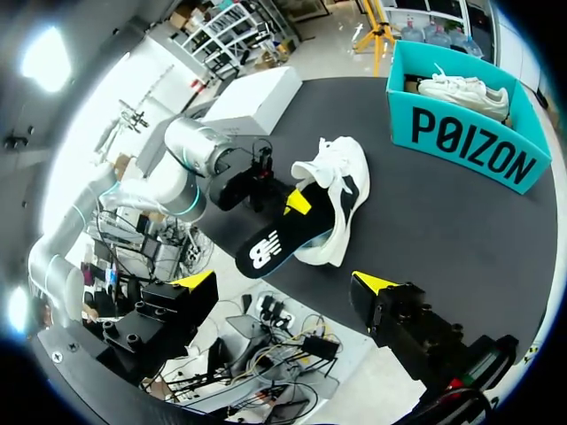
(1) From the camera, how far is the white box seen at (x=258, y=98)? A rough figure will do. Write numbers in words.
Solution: fifty-four centimetres
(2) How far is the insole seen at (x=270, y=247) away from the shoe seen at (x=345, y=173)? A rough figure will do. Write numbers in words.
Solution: twenty centimetres
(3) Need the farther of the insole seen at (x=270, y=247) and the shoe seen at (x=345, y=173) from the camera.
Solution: the shoe
